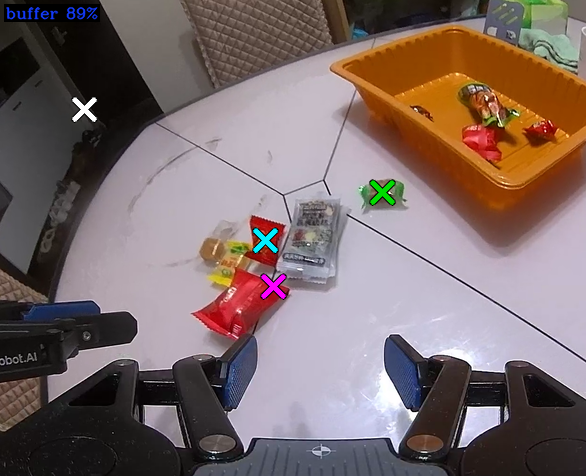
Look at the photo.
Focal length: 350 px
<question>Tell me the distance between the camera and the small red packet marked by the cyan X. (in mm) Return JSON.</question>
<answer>{"estimate_mm": 310}</answer>
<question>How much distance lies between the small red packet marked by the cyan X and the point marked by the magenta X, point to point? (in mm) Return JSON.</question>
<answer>{"estimate_mm": 47}</answer>
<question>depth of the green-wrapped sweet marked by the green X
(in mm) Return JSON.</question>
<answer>{"estimate_mm": 308}</answer>
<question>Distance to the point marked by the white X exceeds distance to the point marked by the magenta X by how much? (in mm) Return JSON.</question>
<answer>{"estimate_mm": 2326}</answer>
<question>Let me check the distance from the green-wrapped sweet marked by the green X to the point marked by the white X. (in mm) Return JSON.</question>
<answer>{"estimate_mm": 3212}</answer>
